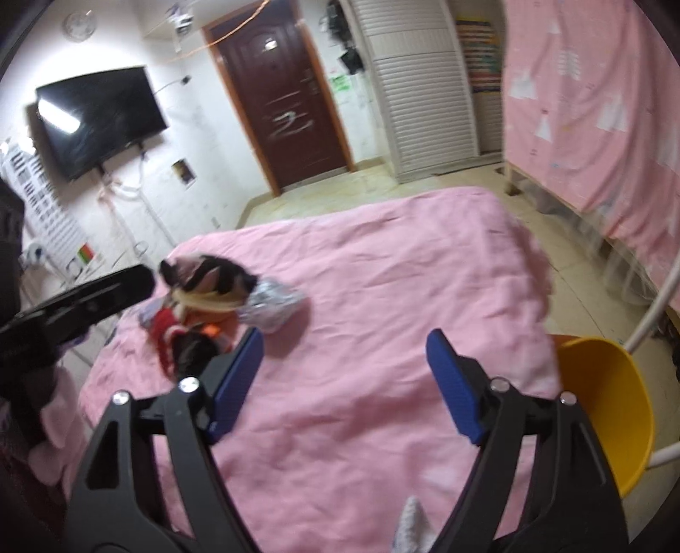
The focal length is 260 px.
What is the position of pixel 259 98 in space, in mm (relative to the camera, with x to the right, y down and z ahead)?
(-811, -1618, 2026)

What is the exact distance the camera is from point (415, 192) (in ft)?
6.174

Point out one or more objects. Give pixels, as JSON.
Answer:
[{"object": "wall television", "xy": [99, 116]}, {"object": "yellow bucket", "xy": [612, 408]}]

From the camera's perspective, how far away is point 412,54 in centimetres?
136.1

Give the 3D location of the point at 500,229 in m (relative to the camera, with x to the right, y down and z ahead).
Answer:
(0.155, -0.038, 0.226)

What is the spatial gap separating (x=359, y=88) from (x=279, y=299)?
2314 millimetres

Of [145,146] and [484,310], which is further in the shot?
[145,146]

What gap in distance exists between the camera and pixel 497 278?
185 millimetres

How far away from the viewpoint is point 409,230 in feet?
0.889

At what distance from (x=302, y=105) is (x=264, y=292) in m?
2.472

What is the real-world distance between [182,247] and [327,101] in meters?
2.236

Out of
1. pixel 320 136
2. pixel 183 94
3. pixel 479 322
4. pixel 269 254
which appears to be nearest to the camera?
pixel 479 322

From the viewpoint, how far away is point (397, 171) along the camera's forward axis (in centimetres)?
198.4

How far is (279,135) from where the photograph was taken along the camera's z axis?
229.1 cm

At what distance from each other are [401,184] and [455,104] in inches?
32.38

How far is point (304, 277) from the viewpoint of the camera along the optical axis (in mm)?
271

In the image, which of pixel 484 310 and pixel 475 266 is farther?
pixel 475 266

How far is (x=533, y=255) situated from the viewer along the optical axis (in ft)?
0.833
